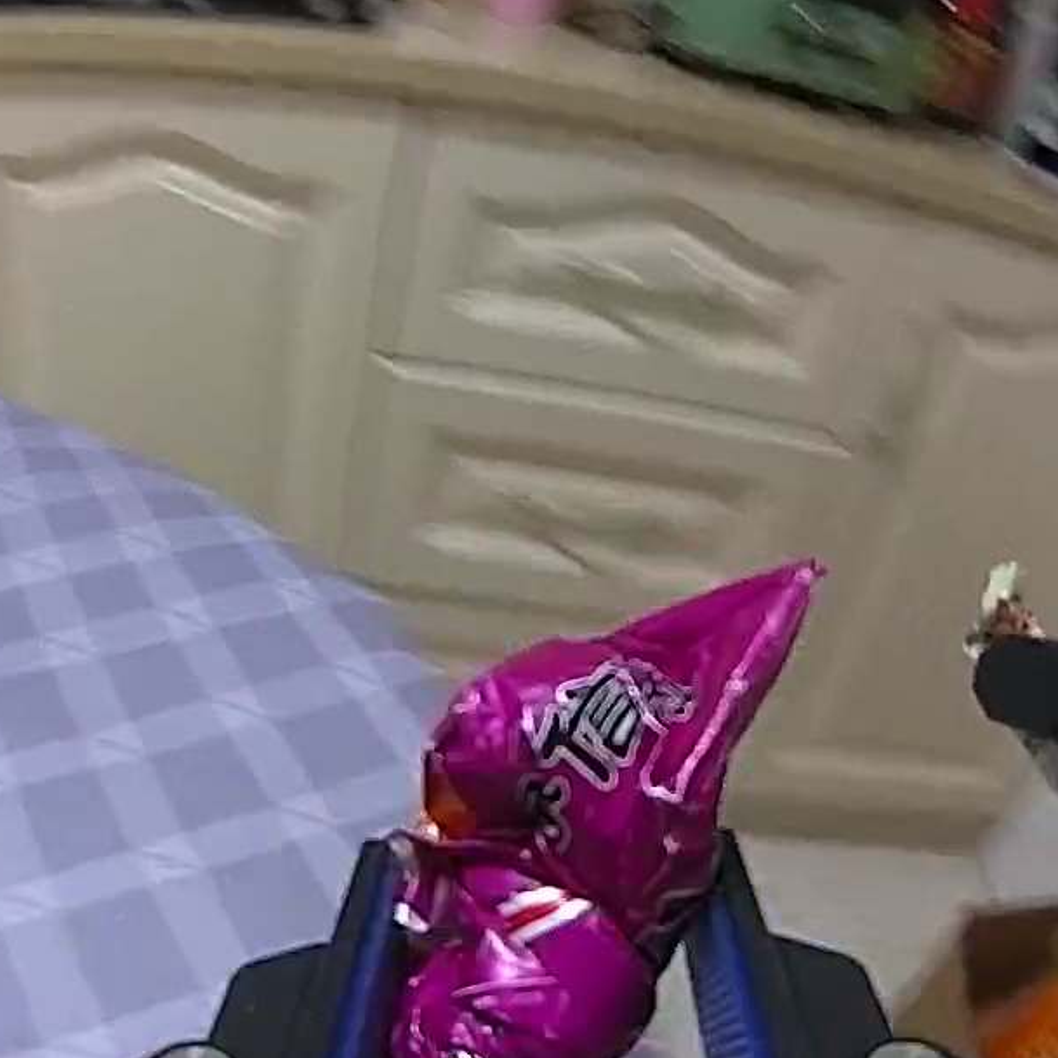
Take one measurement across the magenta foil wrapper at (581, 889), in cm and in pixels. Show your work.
Physical span: about 3.0 cm
Edge pixels: (413, 830), (682, 925)
Apparent span = sqrt((682 - 413)^2 + (925 - 830)^2) = 285 px
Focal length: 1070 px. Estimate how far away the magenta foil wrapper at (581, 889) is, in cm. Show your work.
Distance = focal length * physical span / apparent span = 1070 * 3.0 / 285 = 11.3 cm
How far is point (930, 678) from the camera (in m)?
1.089
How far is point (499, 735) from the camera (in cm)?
10.9
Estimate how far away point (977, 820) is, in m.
1.236
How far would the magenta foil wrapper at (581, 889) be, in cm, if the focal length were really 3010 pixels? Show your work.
Distance = focal length * physical span / apparent span = 3010 * 3.0 / 285 = 31.7 cm
